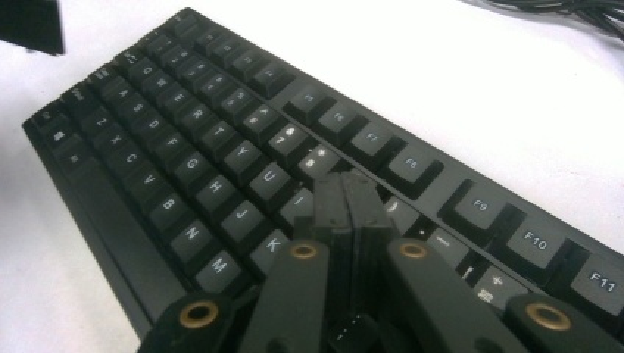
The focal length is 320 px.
If you measured from the camera, how much farther would the surface at (103, 28) be than the surface at (355, 150), in cm?
13.0 cm
What is the distance between the surface at (479, 136) and the surface at (396, 91), measured point to point, in cm?
4.8 cm
Can you estimate how far the surface at (355, 150) is from the surface at (103, 28), in cm?
25.4 cm
Distance from the surface at (205, 50) to the surface at (345, 215), in cm?
15.2 cm
Which of the surface at (396, 91) and the surface at (479, 136) is at the greater distance from the camera?
the surface at (396, 91)
In this photo, does the surface at (345, 215) lie less than 10 cm from the point the shot was taken from?
yes
